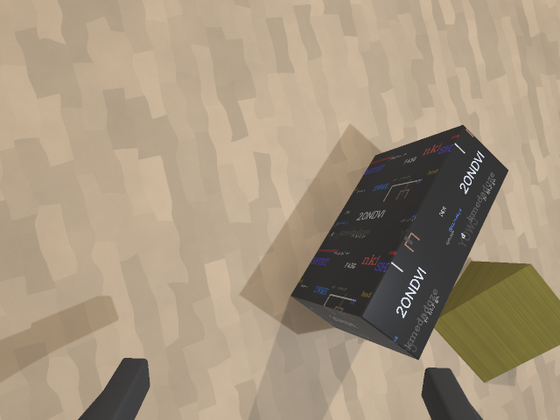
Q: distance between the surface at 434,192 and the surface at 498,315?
Around 178 mm.
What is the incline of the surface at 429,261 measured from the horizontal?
Around 0 deg.
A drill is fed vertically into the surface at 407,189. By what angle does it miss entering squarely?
Around 90 deg.
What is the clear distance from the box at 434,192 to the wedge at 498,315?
Around 84 mm.
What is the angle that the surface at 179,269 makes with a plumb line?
Around 90 deg.
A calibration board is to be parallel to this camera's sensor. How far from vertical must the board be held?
Around 68 deg.
